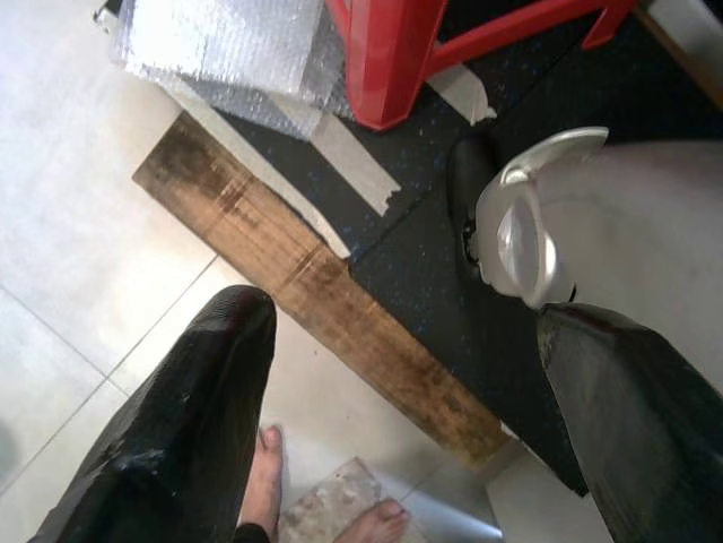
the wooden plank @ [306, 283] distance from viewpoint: 686 mm
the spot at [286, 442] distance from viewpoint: 841 mm
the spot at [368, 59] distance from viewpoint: 400 mm
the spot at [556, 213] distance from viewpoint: 231 mm
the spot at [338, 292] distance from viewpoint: 687 mm
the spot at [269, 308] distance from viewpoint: 94 mm
